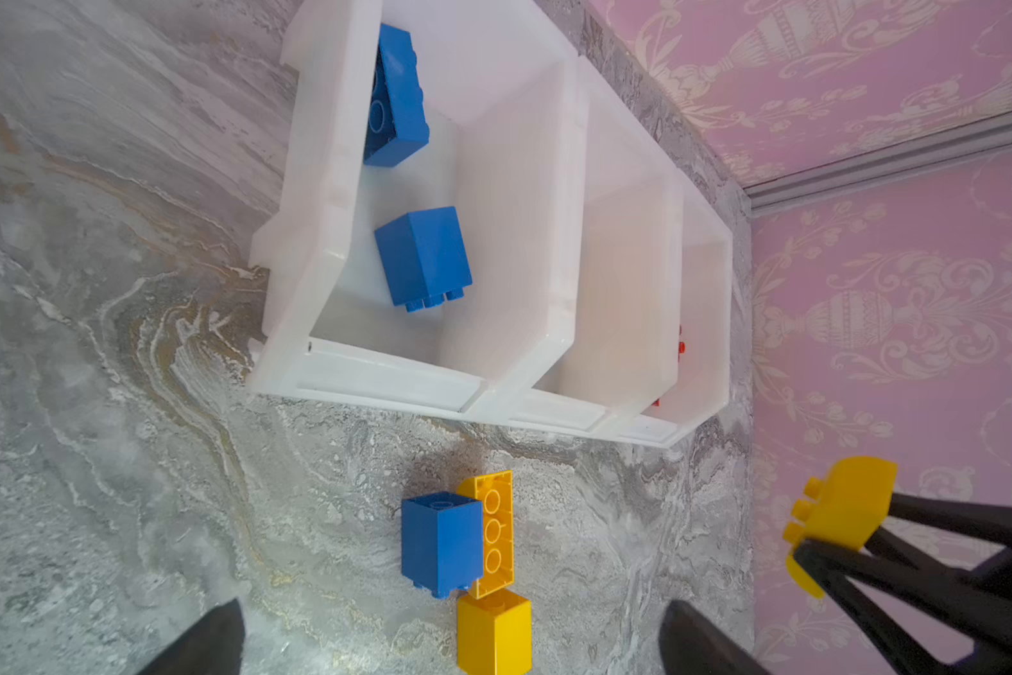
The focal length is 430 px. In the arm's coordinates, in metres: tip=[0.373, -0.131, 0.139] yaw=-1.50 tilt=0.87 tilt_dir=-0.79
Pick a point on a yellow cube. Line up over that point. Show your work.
Yellow cube: at (488, 488)
Where the gripper would land: (259, 514)
Offset right in the image ~ 0.124 m
Offset up in the image ~ -0.002 m
Image right, in the arm's axes = (cos(yaw), sin(yaw)) = (cos(-1.50), sin(-1.50)) = (0.071, -0.997)
Image up, in the arm's axes = (-sin(yaw), cos(yaw)) = (0.997, 0.071)
Move = offset right * image right + offset up * image up = 0.124 * (0.071, -0.997) + (-0.002) * (0.997, 0.071) = (0.007, -0.124) m
New position = tip + move = (0.373, -0.131) + (0.007, -0.124) = (0.380, -0.255) m
Distance to move = sqrt(0.007**2 + (-0.124)**2) = 0.124 m
Lined up already (within 0.02 m)? 0.124 >= 0.02, so no
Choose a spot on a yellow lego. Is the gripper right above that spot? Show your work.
Yellow lego: at (497, 619)
Where the gripper would land: (259, 514)
Offset right in the image ~ 0.118 m
Offset up in the image ~ -0.066 m
Image right, in the arm's axes = (cos(yaw), sin(yaw)) = (cos(-1.50), sin(-1.50)) = (0.071, -0.997)
Image up, in the arm's axes = (-sin(yaw), cos(yaw)) = (0.997, 0.071)
Move = offset right * image right + offset up * image up = 0.118 * (0.071, -0.997) + (-0.066) * (0.997, 0.071) = (-0.057, -0.122) m
New position = tip + move = (0.373, -0.131) + (-0.057, -0.122) = (0.316, -0.253) m
Distance to move = sqrt((-0.057)**2 + (-0.122)**2) = 0.135 m
Lined up (within 0.02 m)? 0.135 >= 0.02, so no
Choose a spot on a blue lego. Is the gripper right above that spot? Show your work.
Blue lego: at (441, 517)
Where the gripper would land: (259, 514)
Offset right in the image ~ 0.077 m
Offset up in the image ~ -0.008 m
Image right, in the arm's axes = (cos(yaw), sin(yaw)) = (cos(-1.50), sin(-1.50)) = (0.071, -0.997)
Image up, in the arm's axes = (-sin(yaw), cos(yaw)) = (0.997, 0.071)
Move = offset right * image right + offset up * image up = 0.077 * (0.071, -0.997) + (-0.008) * (0.997, 0.071) = (-0.003, -0.077) m
New position = tip + move = (0.373, -0.131) + (-0.003, -0.077) = (0.370, -0.208) m
Distance to move = sqrt((-0.003)**2 + (-0.077)**2) = 0.077 m
Lined up (within 0.02 m)? 0.077 >= 0.02, so no
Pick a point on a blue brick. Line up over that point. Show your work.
Blue brick: at (398, 132)
Where the gripper would land: (259, 514)
Offset right in the image ~ 0.047 m
Offset up in the image ~ 0.163 m
Image right, in the arm's axes = (cos(yaw), sin(yaw)) = (cos(-1.50), sin(-1.50)) = (0.071, -0.997)
Image up, in the arm's axes = (-sin(yaw), cos(yaw)) = (0.997, 0.071)
Move = offset right * image right + offset up * image up = 0.047 * (0.071, -0.997) + 0.163 * (0.997, 0.071) = (0.166, -0.035) m
New position = tip + move = (0.373, -0.131) + (0.166, -0.035) = (0.539, -0.166) m
Distance to move = sqrt(0.166**2 + (-0.035)**2) = 0.170 m
Lined up already (within 0.02 m)? 0.170 >= 0.02, so no
